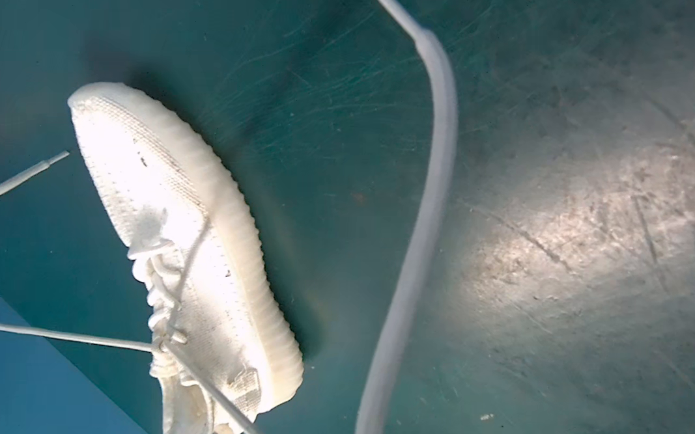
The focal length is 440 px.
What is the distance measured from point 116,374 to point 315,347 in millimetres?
420

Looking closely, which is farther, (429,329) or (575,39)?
(429,329)

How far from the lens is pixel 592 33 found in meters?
0.147

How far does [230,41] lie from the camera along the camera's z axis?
22.2 cm

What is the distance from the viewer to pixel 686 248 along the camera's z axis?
0.544 ft

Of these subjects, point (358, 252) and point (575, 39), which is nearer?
point (575, 39)

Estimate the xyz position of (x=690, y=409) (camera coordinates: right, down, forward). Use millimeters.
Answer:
(167, 88, 201)

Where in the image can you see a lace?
(428, 226)

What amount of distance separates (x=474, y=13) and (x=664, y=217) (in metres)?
0.103

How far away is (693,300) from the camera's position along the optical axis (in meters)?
0.175

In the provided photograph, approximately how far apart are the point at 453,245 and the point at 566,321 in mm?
66

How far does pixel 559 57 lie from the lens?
0.510ft

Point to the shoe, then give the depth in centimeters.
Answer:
[194,262], 29.0 centimeters

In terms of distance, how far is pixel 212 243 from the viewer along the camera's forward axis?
0.888 ft

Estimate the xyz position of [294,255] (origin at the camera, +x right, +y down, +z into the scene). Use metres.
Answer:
(-0.033, 0.023, 0.284)

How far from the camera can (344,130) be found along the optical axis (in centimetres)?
21.6

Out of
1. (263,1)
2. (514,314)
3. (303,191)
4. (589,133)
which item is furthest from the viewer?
(303,191)

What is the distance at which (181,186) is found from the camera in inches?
10.02

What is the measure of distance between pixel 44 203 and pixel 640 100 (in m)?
0.470
